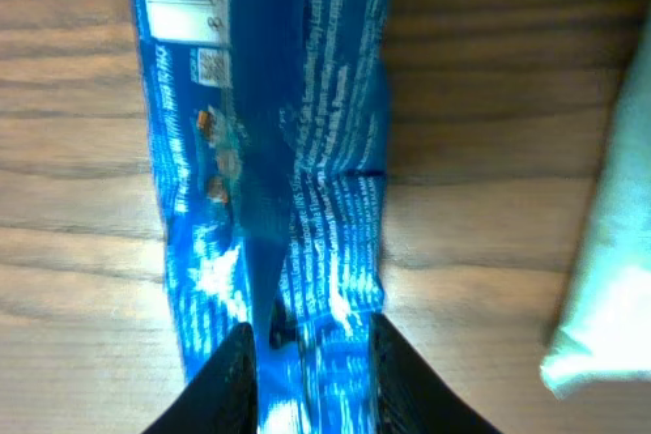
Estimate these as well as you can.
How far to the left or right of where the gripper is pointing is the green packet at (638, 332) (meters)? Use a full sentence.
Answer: The horizontal offset in the image from the tool tip to the green packet at (638, 332) is 0.081m right.
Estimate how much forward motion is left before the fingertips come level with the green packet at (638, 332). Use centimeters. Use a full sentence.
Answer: Counting only the direction the gripper points, the green packet at (638, 332) is ahead of the jaw tips by 0.7cm.
